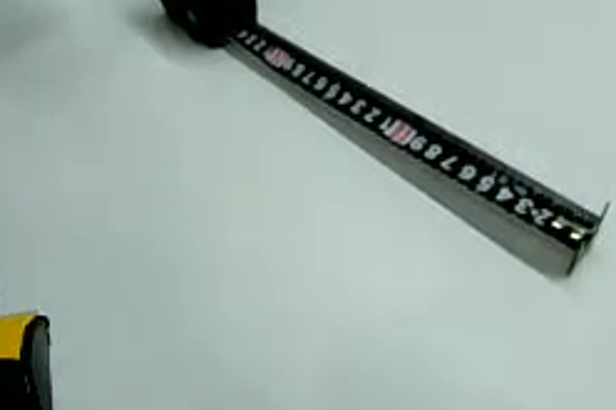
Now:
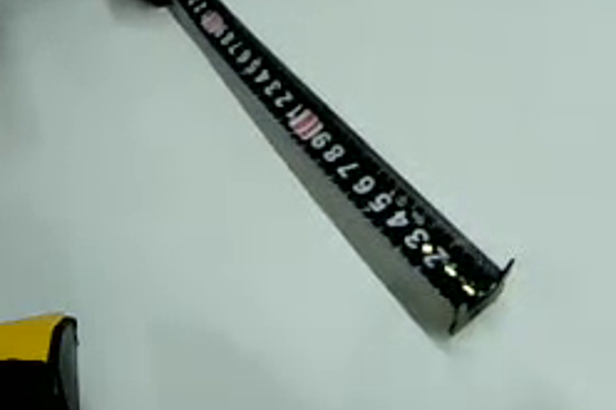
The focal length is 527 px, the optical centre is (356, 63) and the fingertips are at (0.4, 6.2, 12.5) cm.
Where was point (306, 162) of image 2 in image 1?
[411, 163]
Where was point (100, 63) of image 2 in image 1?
[172, 101]
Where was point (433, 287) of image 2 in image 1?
[551, 239]
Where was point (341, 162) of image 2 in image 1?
[442, 158]
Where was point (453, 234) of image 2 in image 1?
[552, 197]
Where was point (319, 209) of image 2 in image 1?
[428, 199]
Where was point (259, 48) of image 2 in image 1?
[335, 73]
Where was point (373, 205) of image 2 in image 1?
[480, 186]
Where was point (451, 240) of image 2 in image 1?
[552, 201]
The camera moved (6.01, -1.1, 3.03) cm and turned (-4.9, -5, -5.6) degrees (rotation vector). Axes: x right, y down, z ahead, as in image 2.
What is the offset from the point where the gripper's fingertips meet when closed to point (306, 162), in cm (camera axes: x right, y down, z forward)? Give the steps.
Match in image 1: (411, 163)
Lens distortion: small
Without the rotation = (411, 163) rotated by (4.9, 5, 5.6) degrees = (449, 125)
Parallax in x = 449 - 306 = 143 px
Pixels from centre = 449 - 356 = 93 px
Depth = (focal length * move right - pixels from centre * move ahead) / parallax = (527 * 6.01 - 93 * 3.03) / 143 = (3167.27 - 281.79) / 143 = 2885.48 / 143 = 20.2 cm
Right of the camera = (x - centre x) * depth / focal length = (306 - 356) * 20.2 / 527 = -1.9 cm
Down from the camera = (y - centre y) * depth / focal length = (162 - 63) * 20.2 / 527 = 3.8 cm
Offset = (right, down, depth) - fingertips = (-1.9, 3.8, 20.2) - (0.4, 6.2, 12.5) = (-2.3, -2.4, 7.7) cm
Between the fingers? no
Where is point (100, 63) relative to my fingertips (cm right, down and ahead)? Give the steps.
Match in image 1: (172, 101)
Lens distortion: too large to triangulate
Depth ≈ 26.4 cm
Right of the camera ≈ -14.0 cm
Down from the camera ≈ 0.0 cm
Offset = (right, down, depth) - fingertips = (-14.0, 0.0, 26.4) - (0.4, 6.2, 12.5) = (-14.4, -6.2, 13.9) cm
Between the fingers? no
